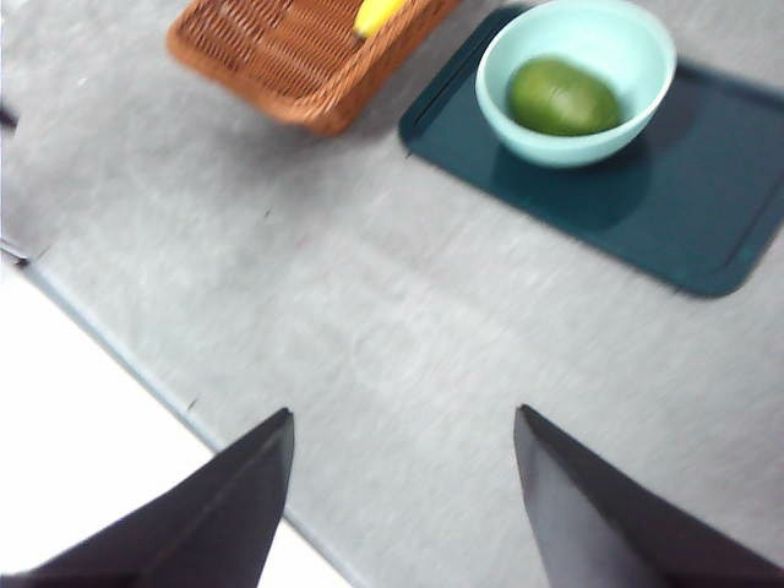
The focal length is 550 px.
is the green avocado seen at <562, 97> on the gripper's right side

yep

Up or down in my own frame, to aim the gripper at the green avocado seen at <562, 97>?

up

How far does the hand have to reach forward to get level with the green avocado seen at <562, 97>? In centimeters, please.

27.2 centimeters

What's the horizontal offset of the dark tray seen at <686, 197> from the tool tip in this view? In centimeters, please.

right by 18.6 centimeters

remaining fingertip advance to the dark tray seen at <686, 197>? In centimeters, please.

25.7 centimeters

